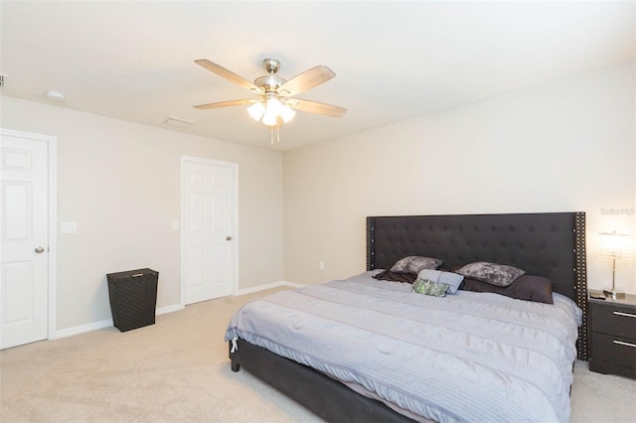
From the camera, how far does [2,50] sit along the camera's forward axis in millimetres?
2193

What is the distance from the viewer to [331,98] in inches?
124

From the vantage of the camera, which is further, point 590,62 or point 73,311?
point 73,311

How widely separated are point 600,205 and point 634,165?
380 mm

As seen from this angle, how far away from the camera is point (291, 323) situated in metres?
2.09

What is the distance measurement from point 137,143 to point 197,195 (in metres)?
1.02

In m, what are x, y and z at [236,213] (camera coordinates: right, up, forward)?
(-1.32, -0.04, 4.91)

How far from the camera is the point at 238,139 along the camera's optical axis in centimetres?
470

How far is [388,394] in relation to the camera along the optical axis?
1507 millimetres

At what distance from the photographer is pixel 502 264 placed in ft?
10.0

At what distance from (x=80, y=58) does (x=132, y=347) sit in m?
2.58

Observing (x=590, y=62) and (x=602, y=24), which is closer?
(x=602, y=24)

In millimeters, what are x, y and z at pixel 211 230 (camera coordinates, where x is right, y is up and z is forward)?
(-1636, -297, 4668)

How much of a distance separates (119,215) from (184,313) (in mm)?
1482

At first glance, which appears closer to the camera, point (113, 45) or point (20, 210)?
point (113, 45)

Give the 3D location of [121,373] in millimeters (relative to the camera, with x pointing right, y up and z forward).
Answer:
(-1595, -1320, 2477)

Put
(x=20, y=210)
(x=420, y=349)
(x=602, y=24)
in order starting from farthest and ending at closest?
(x=20, y=210) > (x=602, y=24) > (x=420, y=349)

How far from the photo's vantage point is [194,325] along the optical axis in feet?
11.8

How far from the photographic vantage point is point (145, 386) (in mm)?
2285

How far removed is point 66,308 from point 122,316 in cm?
59

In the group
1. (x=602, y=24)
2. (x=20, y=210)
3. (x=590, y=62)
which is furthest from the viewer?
(x=20, y=210)

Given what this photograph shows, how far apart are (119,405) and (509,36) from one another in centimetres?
367

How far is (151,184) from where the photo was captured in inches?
158
